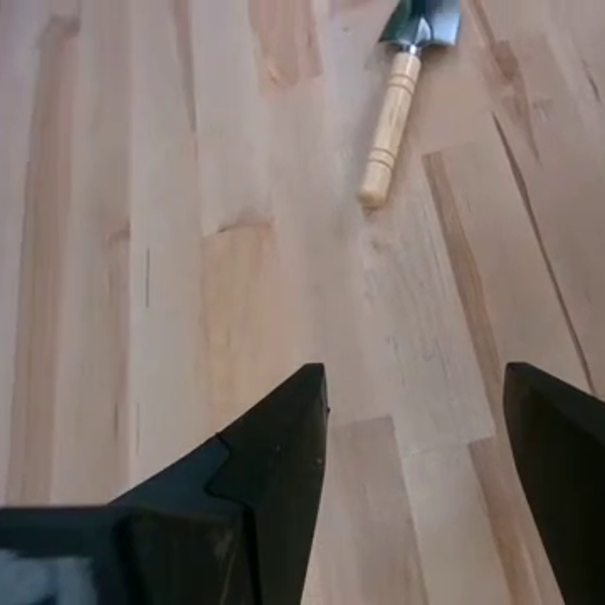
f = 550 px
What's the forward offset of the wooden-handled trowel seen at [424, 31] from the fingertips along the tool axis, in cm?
around 25.9 cm

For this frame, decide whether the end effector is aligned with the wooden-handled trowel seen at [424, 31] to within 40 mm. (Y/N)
N

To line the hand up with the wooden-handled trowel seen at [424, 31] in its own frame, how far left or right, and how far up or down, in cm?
right: 1.8 cm, up: 9.0 cm

